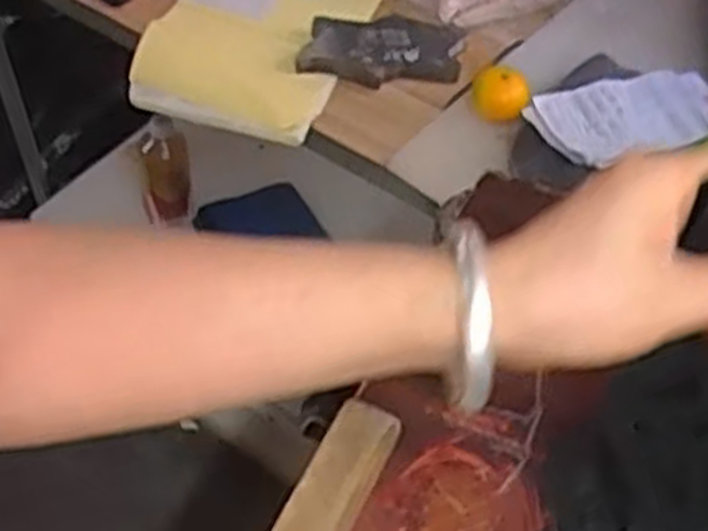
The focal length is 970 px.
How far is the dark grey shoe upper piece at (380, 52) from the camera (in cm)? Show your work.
Edges: (296, 56), (462, 49)
Real size ≈ 17.2 cm
Size in pixels = √((462 − 296)² + (56 − 49)²) = 166 px
Distance from the camera = focal length × real size / size in pixels = 970 × 17.2 / 166 = 100.5 cm
